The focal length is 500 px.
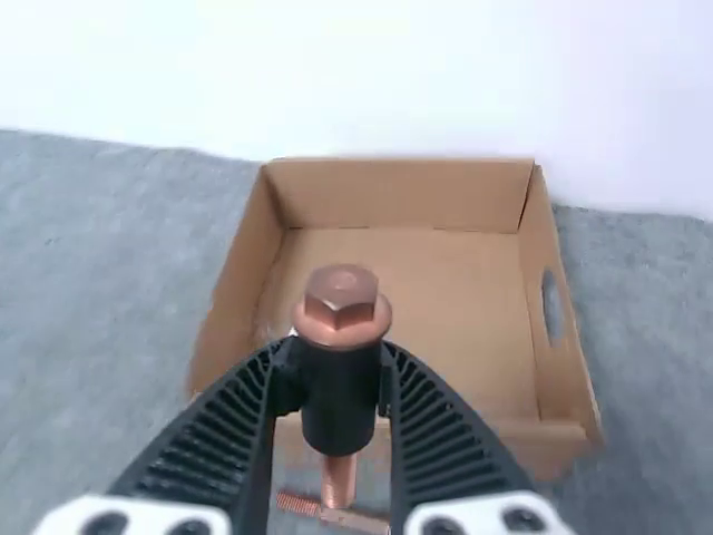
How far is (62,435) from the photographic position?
30.4cm

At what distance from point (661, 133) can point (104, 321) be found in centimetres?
41.0

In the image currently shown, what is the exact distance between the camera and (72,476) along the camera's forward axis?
0.944ft

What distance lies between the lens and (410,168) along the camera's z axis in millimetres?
351

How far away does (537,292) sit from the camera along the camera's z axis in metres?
0.33

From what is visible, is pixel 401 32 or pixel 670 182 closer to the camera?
pixel 401 32

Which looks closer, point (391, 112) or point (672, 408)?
point (672, 408)

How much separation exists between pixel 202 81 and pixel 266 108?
56 millimetres

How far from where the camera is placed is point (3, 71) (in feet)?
1.51

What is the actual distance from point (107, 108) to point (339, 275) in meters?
0.44

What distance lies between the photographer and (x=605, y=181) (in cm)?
38.7

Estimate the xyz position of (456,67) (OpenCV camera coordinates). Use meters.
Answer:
(0.062, -0.140, 0.351)

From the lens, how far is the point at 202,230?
1.345 feet

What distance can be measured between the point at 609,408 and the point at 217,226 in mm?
312

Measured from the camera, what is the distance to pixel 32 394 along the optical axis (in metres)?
0.32

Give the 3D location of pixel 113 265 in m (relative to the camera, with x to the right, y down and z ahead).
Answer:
(-0.196, -0.002, 0.389)

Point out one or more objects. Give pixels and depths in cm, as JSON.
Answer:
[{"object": "black sleeve", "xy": [338, 407], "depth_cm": 11.9}, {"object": "copper bolt", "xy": [342, 307], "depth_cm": 10.7}, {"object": "cardboard box", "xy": [401, 190], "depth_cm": 36.4}]

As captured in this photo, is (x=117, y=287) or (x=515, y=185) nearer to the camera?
(x=515, y=185)
